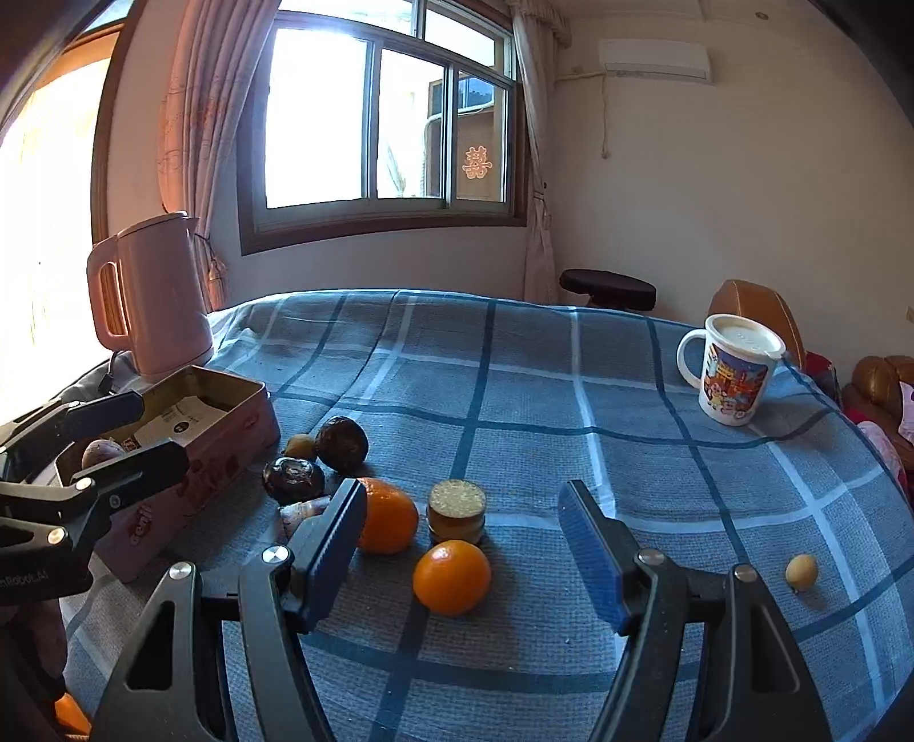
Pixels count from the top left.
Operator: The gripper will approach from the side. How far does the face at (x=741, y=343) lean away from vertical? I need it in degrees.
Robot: 83
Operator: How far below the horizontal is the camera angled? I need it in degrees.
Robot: 26
